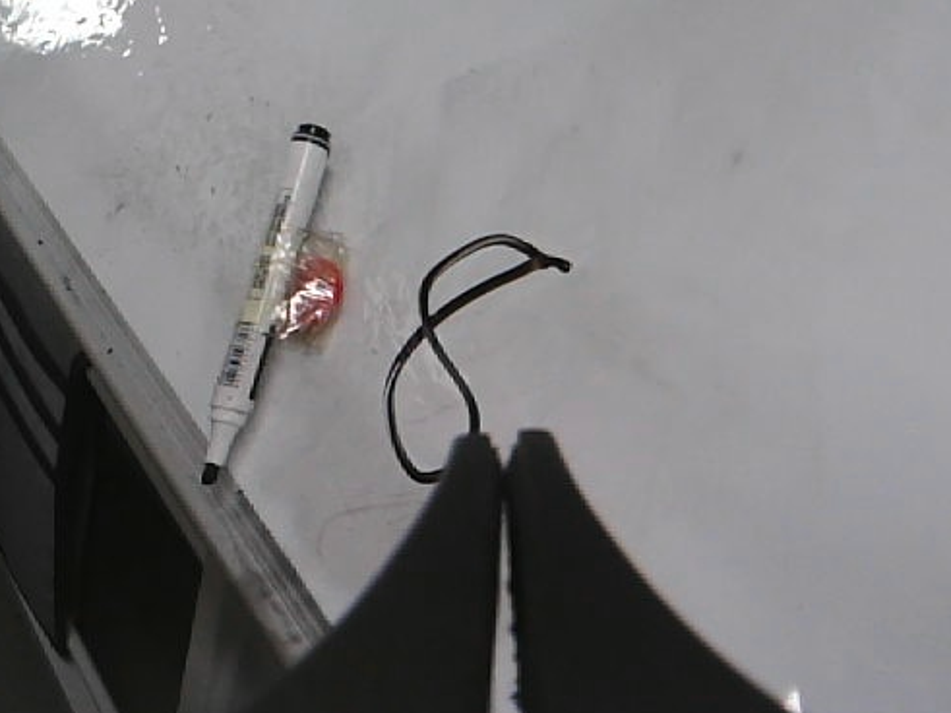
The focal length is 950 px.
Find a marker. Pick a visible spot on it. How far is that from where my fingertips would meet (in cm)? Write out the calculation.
Where the fingertips would meet: pixel (514, 498), depth ≈ 11.7 cm
Marker: pixel (233, 405), depth ≈ 35.5 cm
Ahead = object depth - fingertip depth = 35.5 - 11.7 = 23.8 cm
Right of the fingertips ≈ -10.4 cm
Down from the fingertips ≈ 3.0 cm
Straight-line distance = sqrt(ahead^2 + right^2 + down^2) = sqrt(23.8^2 + (-10.4)^2 + 3.0^2) = 26.1 cm
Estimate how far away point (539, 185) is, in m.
0.349
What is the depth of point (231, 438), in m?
0.352
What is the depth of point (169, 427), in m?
0.362
